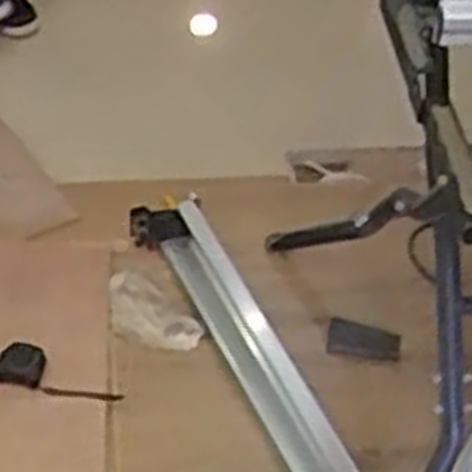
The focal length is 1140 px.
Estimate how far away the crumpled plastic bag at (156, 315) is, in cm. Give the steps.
Endpoints: (110, 277), (192, 350)
Real size ≈ 17.6 cm
Apparent size = √((192 - 110)² + (350 - 277)²) = 110 px
Depth = focal length · real size / apparent size = 1140 · 17.6 / 110 = 182.4 cm
